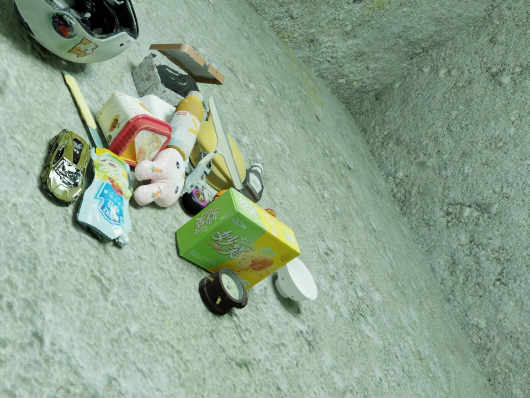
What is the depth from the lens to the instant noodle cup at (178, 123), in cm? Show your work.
Edge pixels: (186, 95), (186, 165)
Physical size parallel to the image plane ≈ 16.4 cm
Size in pixels = 165 - 95 = 70 px
Focal length ≈ 510 px
Distance from the camera = focal length * physical size / size in pixels = 510 * 16.4 / 70 = 119.5 cm
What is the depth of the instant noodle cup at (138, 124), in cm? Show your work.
Edge pixels: (103, 106), (160, 151)
Physical size parallel to the image plane ≈ 14.7 cm
Size in pixels = sqrt((160 - 103)^2 + (151 - 106)^2) = 73 px
Distance from the camera = focal length * physical size / size in pixels = 510 * 14.7 / 73 = 102.7 cm
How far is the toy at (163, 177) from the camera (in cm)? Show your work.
Edge pixels: (165, 148), (164, 207)
Physical size parallel to the image plane ≈ 11.8 cm
Size in pixels = sqrt((165 - 164)^2 + (207 - 148)^2) = 59 px
Distance from the camera = focal length * physical size / size in pixels = 510 * 11.8 / 59 = 102.0 cm
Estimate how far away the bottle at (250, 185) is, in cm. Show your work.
Edge pixels: (259, 163), (249, 198)
Physical size parallel to the image plane ≈ 10.3 cm
Size in pixels = sqrt((259 - 249)^2 + (198 - 163)^2) = 36 px
Distance from the camera = focal length * physical size / size in pixels = 510 * 10.3 / 36 = 145.9 cm
